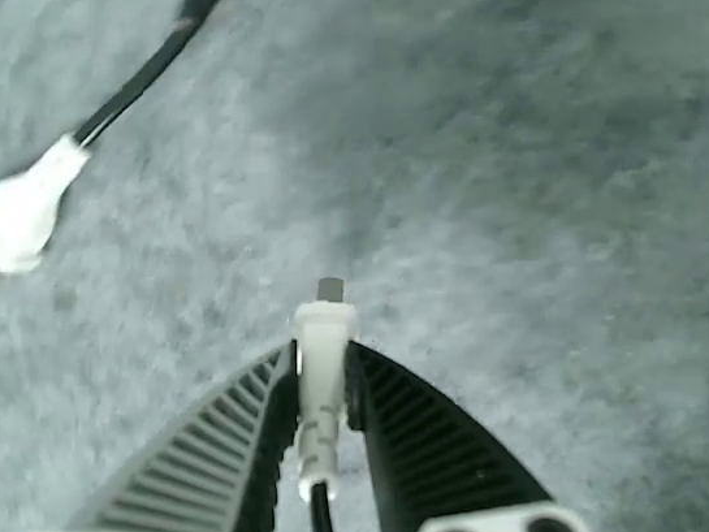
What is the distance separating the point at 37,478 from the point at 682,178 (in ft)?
0.729

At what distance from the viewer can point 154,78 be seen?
0.165 metres

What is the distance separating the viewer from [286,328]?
0.179 metres

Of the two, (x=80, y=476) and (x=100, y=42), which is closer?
(x=100, y=42)

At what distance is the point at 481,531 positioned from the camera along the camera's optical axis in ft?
0.241

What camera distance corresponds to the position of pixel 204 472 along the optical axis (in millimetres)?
88

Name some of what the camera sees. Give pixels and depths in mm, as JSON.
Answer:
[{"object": "held plug", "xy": [323, 331], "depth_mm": 129}, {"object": "spare plug", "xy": [21, 213], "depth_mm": 166}]

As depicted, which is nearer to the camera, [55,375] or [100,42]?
[100,42]

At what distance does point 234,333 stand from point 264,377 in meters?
0.069

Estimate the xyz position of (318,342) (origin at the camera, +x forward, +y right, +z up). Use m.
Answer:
(0.127, -0.008, -0.017)

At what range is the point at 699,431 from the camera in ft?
0.577

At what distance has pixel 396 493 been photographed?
85 mm

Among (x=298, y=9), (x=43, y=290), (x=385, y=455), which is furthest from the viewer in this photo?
(x=43, y=290)

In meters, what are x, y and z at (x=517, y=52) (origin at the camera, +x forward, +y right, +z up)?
(0.156, 0.043, 0.057)

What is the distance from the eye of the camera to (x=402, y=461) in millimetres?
91

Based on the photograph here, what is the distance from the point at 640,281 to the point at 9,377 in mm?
196

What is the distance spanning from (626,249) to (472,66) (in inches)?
2.64

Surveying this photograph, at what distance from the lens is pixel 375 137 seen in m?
0.164
